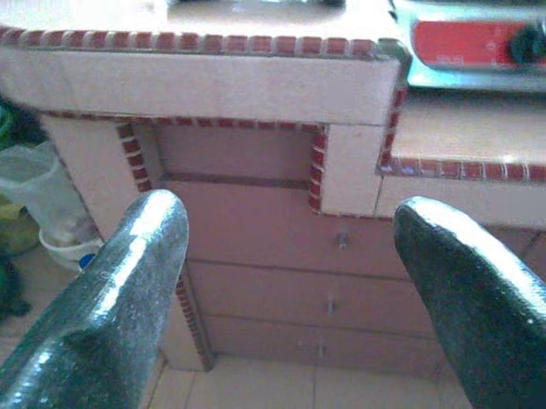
The actual distance between the spot at pixel (524, 326) and the spot at pixel (159, 397) is close to 90.8 cm.
Out of the spot at pixel (500, 339) and the spot at pixel (183, 62), closest to the camera is the spot at pixel (500, 339).
The distance between the lens and the spot at pixel (350, 112) is 28.7 cm.
A string stretched from the spot at pixel (350, 112) to the spot at pixel (299, 39) would measure 7.0 cm.
Depth comparison of the spot at pixel (159, 397) and the spot at pixel (524, 326): the farther is the spot at pixel (159, 397).
